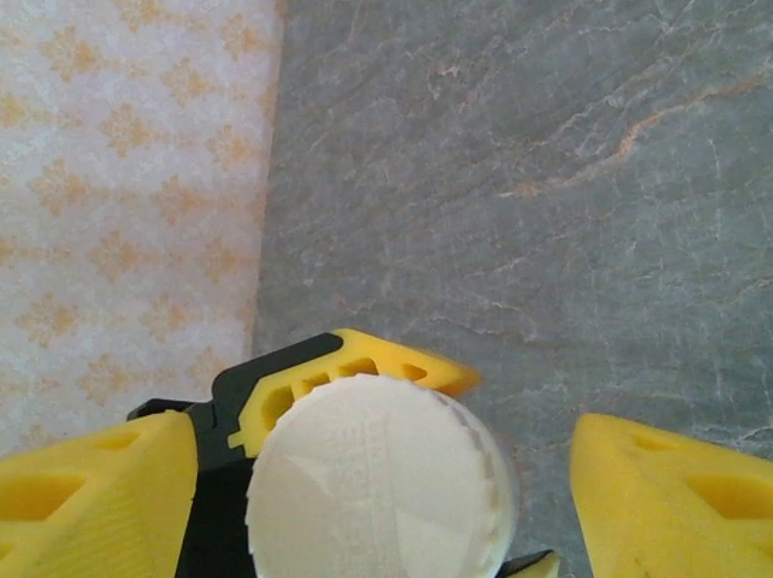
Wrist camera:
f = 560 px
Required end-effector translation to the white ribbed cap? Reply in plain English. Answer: Go 0.000 meters left, 0.000 meters down and 0.008 meters back.
